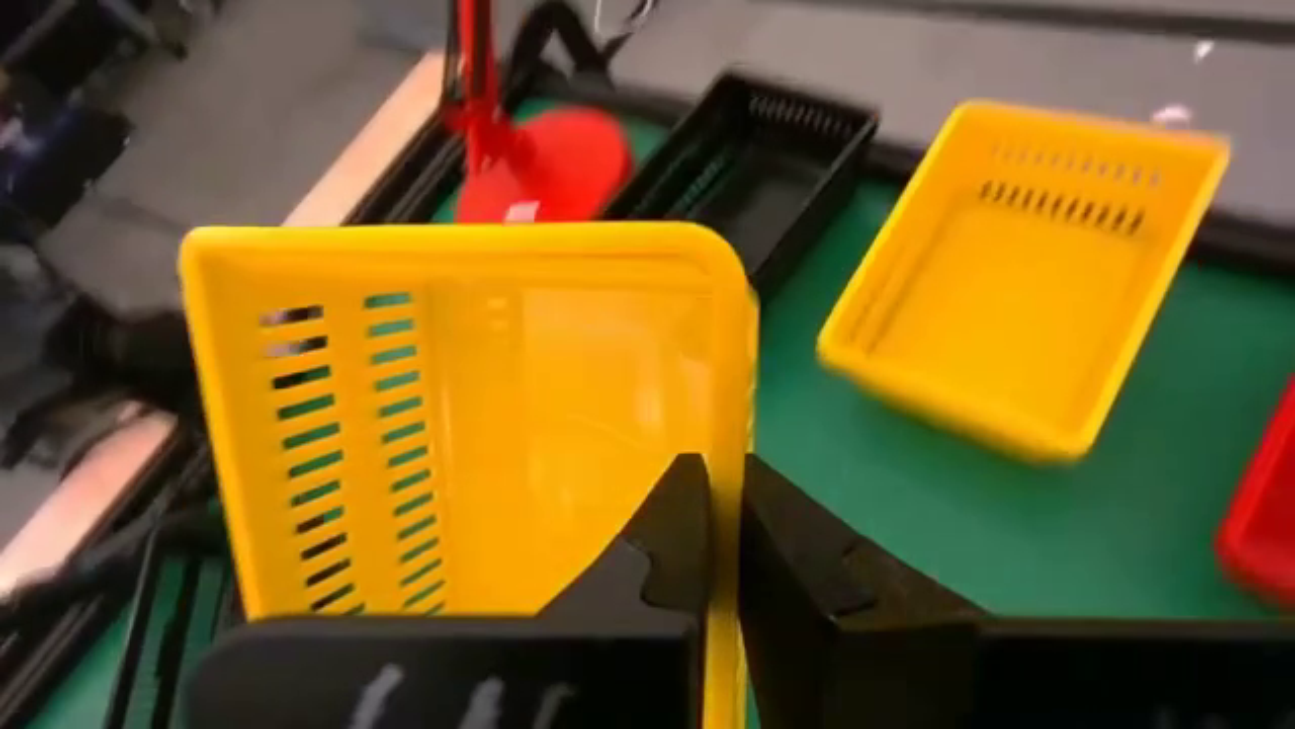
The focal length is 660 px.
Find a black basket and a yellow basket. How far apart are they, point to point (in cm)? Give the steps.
Black basket: at (753, 171), depth ≈ 42.2 cm
Yellow basket: at (986, 325), depth ≈ 32.2 cm
Difference across the image ≈ 14.5 cm
Depth difference = 42.2 - 32.2 = 10.0 cm
Straight-line distance = √(difference across the image² + depth difference²) = √(14.5² + 10.0²) = 17.6 cm
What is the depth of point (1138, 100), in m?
1.187
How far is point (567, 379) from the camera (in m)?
0.155
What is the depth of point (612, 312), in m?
0.148
